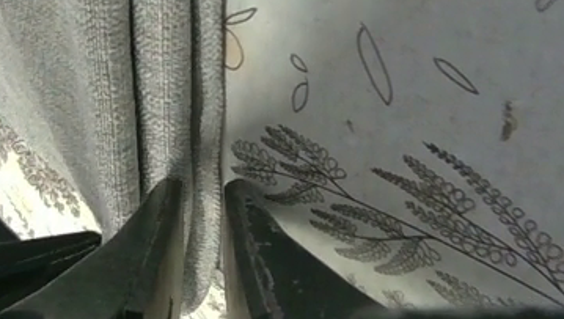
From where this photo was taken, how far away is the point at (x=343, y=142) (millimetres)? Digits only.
119
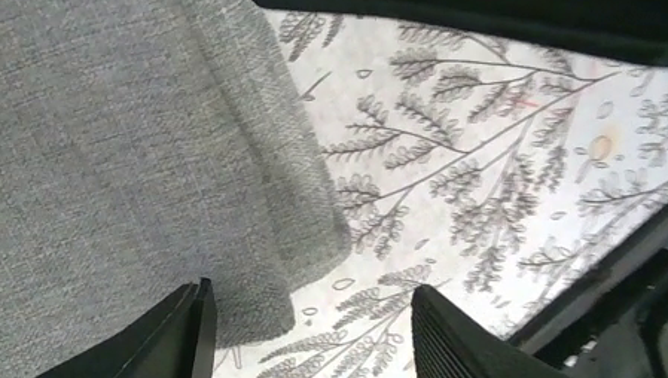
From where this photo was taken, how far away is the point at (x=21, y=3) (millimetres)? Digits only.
135
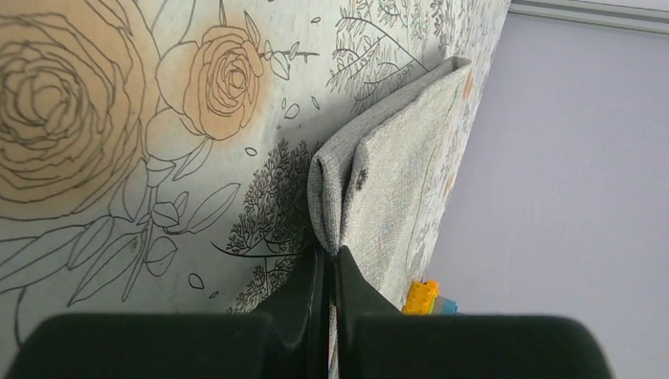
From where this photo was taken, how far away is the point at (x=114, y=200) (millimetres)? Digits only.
76
